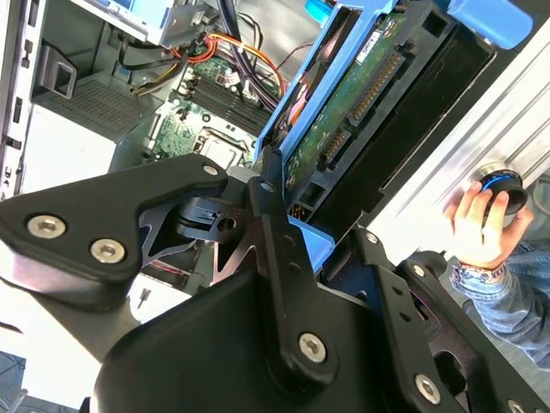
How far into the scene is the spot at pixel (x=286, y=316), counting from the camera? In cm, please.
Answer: About 6.8 cm
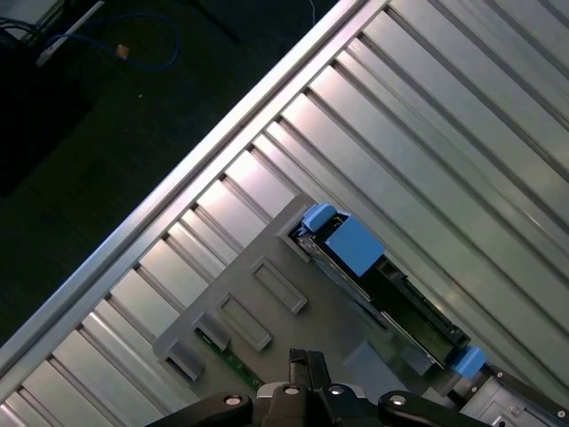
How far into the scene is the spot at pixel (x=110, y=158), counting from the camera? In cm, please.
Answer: About 116.5 cm
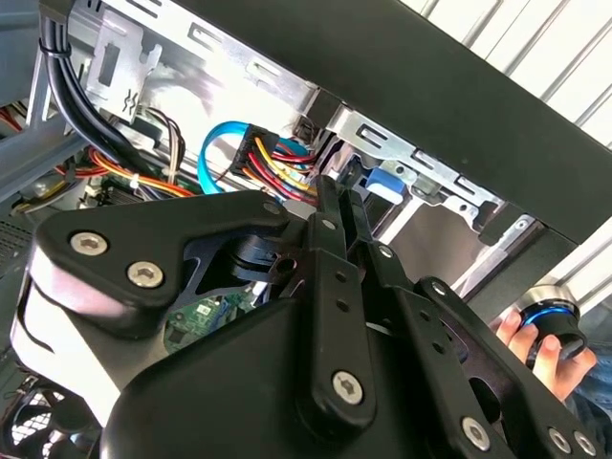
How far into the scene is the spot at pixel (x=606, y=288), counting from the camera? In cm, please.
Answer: About 39.1 cm
